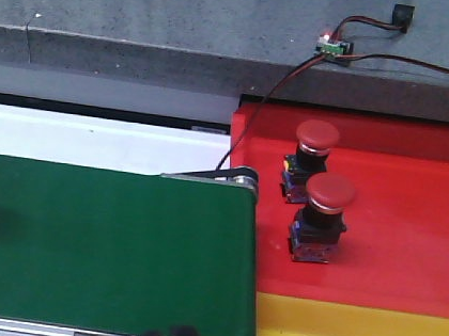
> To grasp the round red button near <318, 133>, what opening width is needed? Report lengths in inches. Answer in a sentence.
The true width of the round red button near <318, 133> is 1.4 inches.
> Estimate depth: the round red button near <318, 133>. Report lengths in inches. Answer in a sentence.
The range from the camera to the round red button near <318, 133> is 18.1 inches.
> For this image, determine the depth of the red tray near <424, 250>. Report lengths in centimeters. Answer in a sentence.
In this image, the depth of the red tray near <424, 250> is roughly 47.7 centimeters.
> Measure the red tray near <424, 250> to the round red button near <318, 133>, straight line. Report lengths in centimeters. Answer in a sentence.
Measured point to point, the red tray near <424, 250> and the round red button near <318, 133> are 14.4 centimeters apart.
